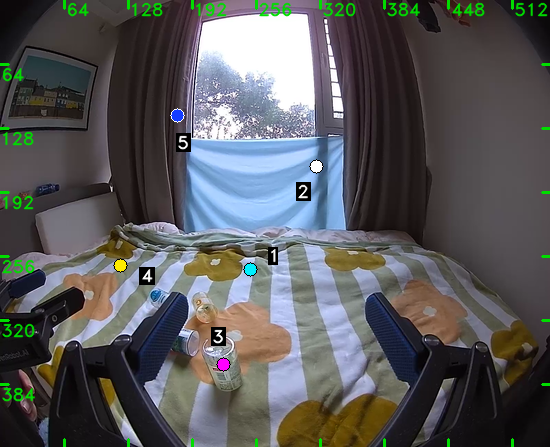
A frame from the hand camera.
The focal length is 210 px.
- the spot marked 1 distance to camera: 797 millimetres
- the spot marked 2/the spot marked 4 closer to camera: the spot marked 4
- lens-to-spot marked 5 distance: 1028 millimetres
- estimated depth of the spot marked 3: 304 millimetres
